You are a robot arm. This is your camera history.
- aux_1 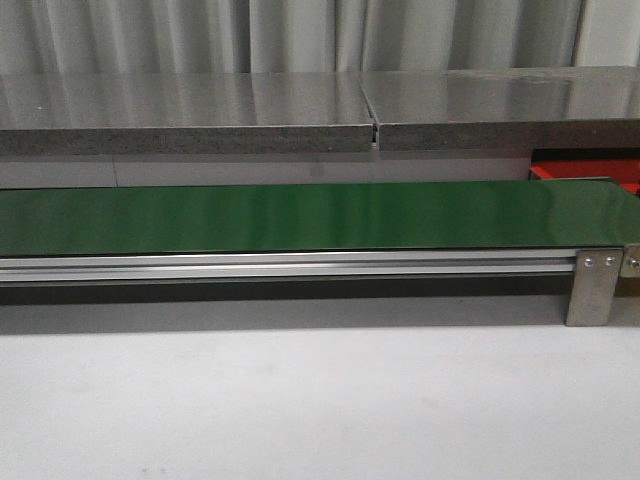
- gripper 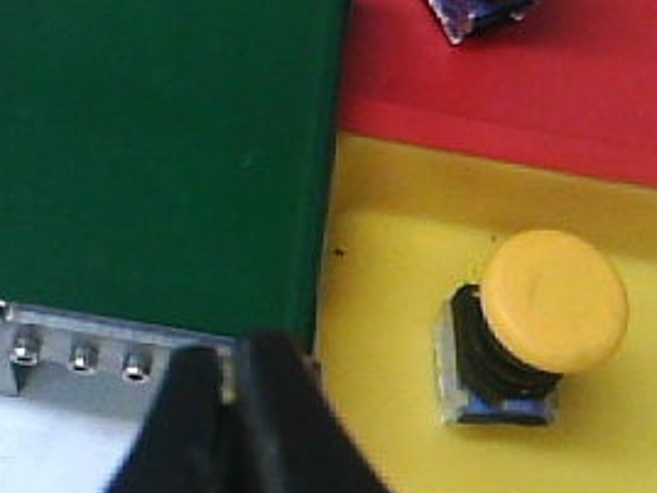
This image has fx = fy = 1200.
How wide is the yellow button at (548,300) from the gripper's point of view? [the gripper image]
1.4 inches.

